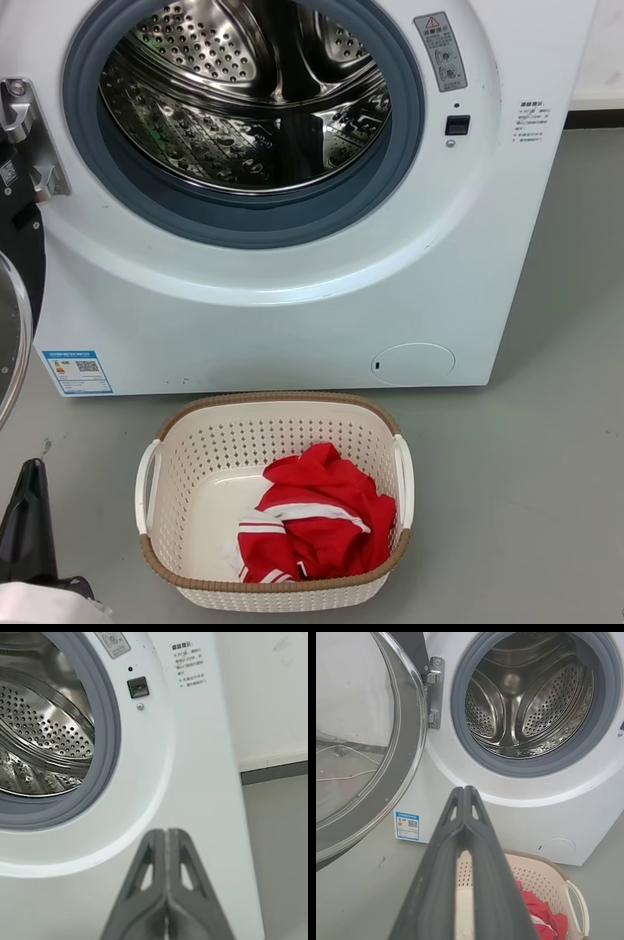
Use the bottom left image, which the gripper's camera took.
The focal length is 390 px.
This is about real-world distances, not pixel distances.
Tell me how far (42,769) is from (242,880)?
0.505 meters

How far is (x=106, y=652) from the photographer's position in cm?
45.6

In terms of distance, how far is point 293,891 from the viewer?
75.7 centimetres

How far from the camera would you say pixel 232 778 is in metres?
0.492

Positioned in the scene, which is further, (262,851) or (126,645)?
(262,851)

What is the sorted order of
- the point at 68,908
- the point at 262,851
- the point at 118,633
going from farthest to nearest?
the point at 262,851, the point at 68,908, the point at 118,633

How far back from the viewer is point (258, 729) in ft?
3.522

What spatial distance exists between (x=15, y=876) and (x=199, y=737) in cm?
37.8

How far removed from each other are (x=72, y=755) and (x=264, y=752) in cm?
53.6

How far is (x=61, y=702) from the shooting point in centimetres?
89.0

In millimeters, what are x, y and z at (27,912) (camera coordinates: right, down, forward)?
(-222, 221, 658)

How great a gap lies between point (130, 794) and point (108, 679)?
0.157 metres

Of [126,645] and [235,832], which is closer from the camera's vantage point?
[126,645]

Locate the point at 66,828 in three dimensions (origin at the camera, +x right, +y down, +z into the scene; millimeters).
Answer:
(-133, 63, 581)

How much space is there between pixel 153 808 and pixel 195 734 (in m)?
0.123

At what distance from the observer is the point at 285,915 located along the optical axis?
0.713m

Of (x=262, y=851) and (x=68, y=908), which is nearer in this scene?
(x=68, y=908)

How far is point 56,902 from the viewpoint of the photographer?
25.14 inches

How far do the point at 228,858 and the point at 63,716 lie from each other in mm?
536

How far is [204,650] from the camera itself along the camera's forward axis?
0.424 metres

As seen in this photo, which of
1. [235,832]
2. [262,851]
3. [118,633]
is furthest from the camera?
[262,851]

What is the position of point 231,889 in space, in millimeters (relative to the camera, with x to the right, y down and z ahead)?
(120, 161, 587)

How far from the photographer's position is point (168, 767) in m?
0.503
